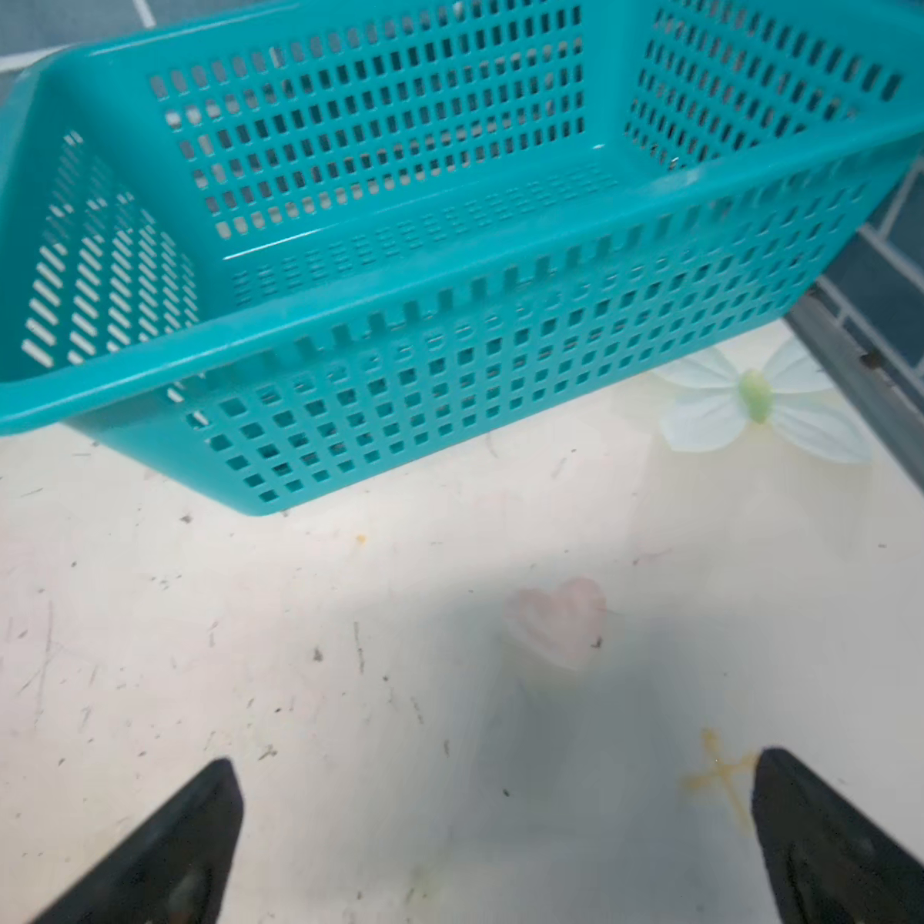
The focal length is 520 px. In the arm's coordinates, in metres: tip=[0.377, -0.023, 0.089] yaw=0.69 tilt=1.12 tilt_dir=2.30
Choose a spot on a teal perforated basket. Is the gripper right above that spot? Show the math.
Teal perforated basket: at (459, 264)
Where the gripper would land: (508, 824)
Error right in the image ≈ -0.003 m
Error up in the image ≈ 0.103 m
Image right, in the arm's axes = (cos(yaw), sin(yaw)) = (cos(0.69), sin(0.69)) = (0.771, 0.637)
Image up, in the arm's axes = (-sin(yaw), cos(yaw)) = (-0.637, 0.771)
Move = error right × image right + error up × image up = -0.003 × (0.771, 0.637) + 0.103 × (-0.637, 0.771) = (-0.068, 0.078) m
Target = tip + move = (0.377, -0.023) + (-0.068, 0.078) = (0.309, 0.055) m
Distance to move = √((-0.068)² + 0.078²) = 0.103 m
Lined up (within 0.02 m)? 0.103 ≥ 0.02, so no
